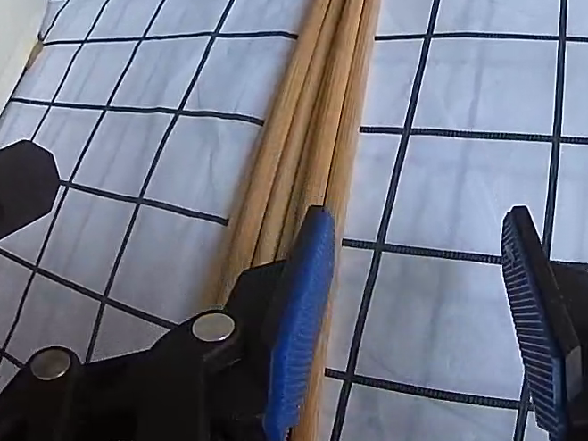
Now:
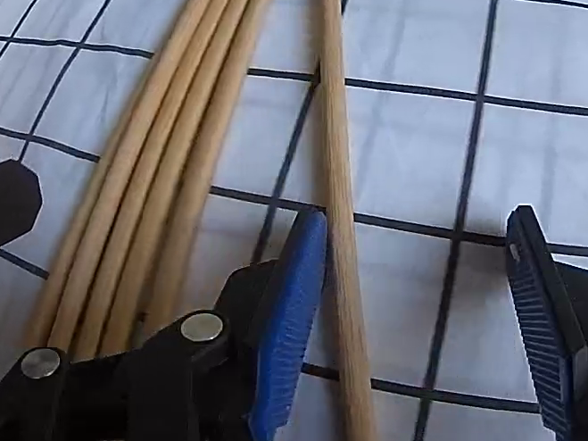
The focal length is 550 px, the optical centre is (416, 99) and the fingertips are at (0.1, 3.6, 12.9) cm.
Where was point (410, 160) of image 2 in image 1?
[497, 199]
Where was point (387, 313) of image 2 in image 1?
[484, 337]
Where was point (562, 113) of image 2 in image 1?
out of view
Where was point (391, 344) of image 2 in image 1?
[489, 364]
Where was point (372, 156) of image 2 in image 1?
[463, 199]
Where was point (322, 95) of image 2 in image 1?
[413, 145]
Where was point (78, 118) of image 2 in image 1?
[186, 180]
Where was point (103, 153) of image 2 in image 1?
[224, 213]
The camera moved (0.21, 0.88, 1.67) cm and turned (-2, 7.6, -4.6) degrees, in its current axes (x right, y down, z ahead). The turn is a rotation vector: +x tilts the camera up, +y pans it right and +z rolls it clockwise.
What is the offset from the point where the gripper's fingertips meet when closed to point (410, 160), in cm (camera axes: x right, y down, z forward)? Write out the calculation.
Match in image 1: (497, 199)
Lens distortion: too large to triangulate
Depth by eye ≈ 13.9 cm
Right of the camera = (x - centre x) * depth / focal length = (410 - 416) * 13.9 / 550 = -0.2 cm
Down from the camera = (y - centre y) * depth / focal length = (160 - 99) * 13.9 / 550 = 1.5 cm
Offset = (right, down, depth) - fingertips = (-0.2, 1.5, 13.9) - (0.1, 3.6, 12.9) = (-0.3, -2.1, 1.0) cm
Is that point where the fingertips would close? maybe
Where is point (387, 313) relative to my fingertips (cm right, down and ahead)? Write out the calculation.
Match in image 1: (484, 337)
Lens distortion: too large to triangulate
Depth by eye ≈ 11.7 cm
Right of the camera ≈ -0.7 cm
Down from the camera ≈ 4.8 cm
Offset = (right, down, depth) - fingertips = (-0.7, 4.8, 11.7) - (0.1, 3.6, 12.9) = (-0.8, 1.2, -1.2) cm
Is that point where the fingertips would close? yes
